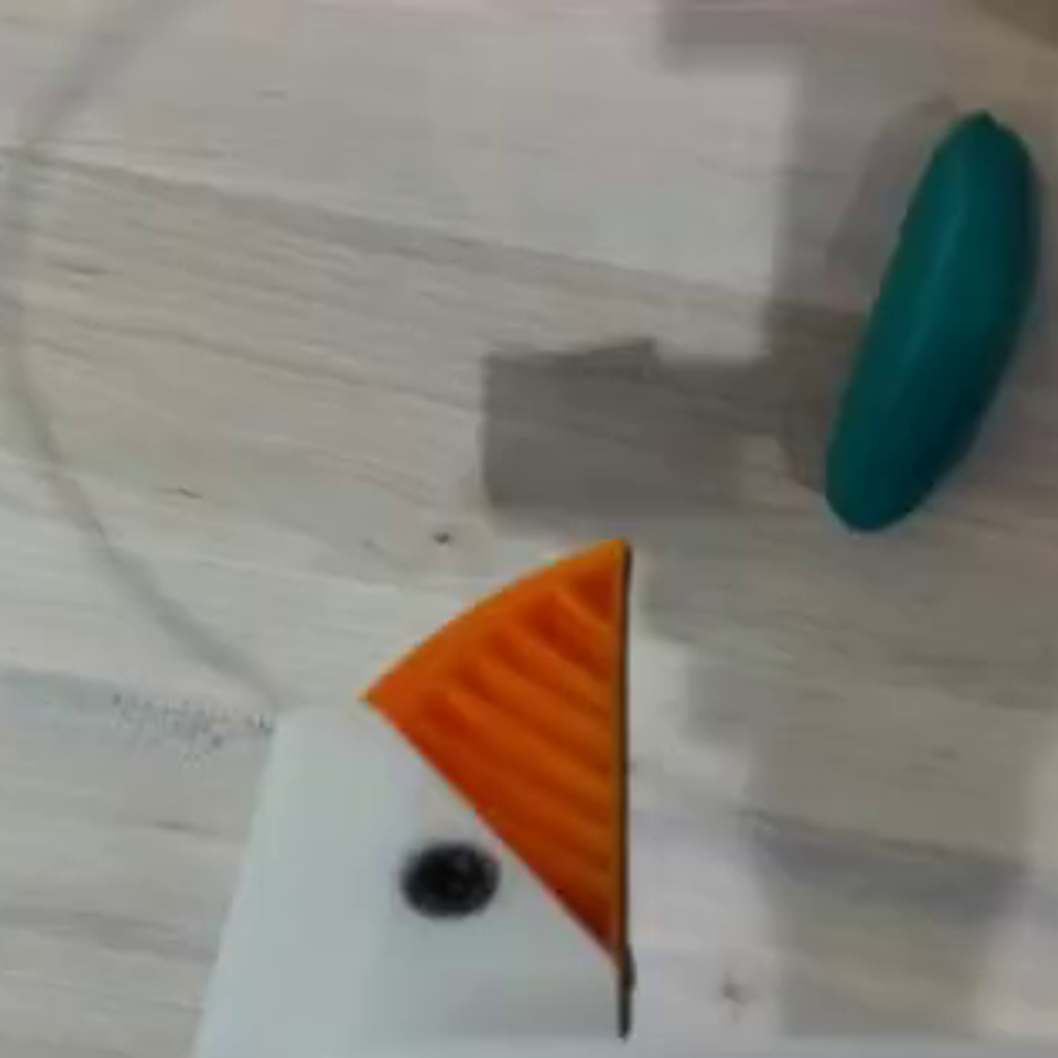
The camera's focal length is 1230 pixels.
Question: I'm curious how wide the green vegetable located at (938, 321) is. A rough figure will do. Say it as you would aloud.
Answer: Thirty-three millimetres.

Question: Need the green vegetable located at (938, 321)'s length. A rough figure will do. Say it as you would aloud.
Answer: Ninety-one millimetres.

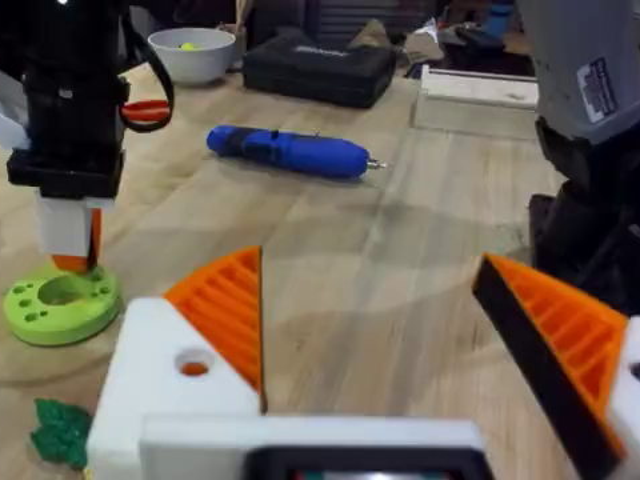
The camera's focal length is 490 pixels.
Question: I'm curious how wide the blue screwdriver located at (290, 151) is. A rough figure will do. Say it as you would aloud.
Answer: Forty-five millimetres.

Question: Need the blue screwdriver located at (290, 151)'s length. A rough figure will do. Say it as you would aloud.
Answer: Two hundred thirty millimetres.

